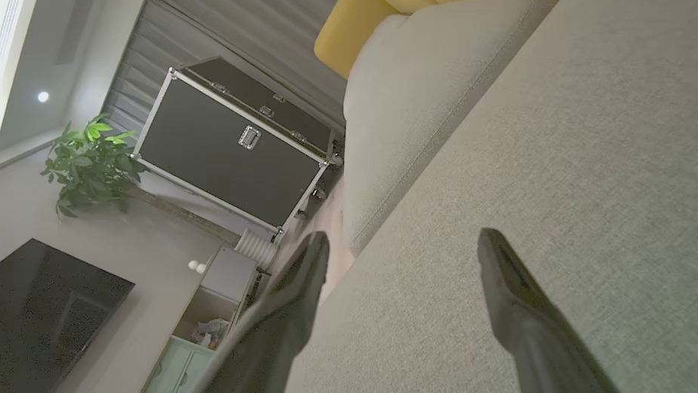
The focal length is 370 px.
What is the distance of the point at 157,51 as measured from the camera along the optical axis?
3.61 metres

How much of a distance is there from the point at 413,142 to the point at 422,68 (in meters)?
0.22

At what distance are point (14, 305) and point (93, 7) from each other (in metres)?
2.51

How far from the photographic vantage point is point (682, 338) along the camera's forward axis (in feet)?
0.38

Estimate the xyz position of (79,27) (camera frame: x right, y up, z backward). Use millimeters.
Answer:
(-2262, 1424, -3395)

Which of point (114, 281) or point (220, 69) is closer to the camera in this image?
point (114, 281)

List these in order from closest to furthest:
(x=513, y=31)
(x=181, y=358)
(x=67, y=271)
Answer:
(x=513, y=31)
(x=181, y=358)
(x=67, y=271)

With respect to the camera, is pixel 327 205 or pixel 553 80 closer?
pixel 553 80

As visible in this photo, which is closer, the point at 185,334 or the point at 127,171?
the point at 185,334

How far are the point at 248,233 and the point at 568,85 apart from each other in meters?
3.54

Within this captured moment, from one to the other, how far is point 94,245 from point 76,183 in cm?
52.0

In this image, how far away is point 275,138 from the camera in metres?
2.73

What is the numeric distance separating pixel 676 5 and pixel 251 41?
12.272ft

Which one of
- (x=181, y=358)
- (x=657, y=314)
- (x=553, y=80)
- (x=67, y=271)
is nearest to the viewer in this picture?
(x=657, y=314)

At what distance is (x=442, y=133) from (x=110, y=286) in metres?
2.90

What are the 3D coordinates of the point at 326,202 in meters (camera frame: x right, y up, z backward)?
(-0.161, -0.047, -2.827)

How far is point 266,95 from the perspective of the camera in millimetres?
3268

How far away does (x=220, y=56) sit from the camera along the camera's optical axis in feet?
11.39

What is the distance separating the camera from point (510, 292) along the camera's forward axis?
0.252ft

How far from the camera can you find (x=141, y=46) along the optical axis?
359.7 centimetres

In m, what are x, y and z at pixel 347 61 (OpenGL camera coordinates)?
(-0.008, 0.990, -2.783)

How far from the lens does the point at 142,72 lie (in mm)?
3689

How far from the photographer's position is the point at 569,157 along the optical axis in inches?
8.36
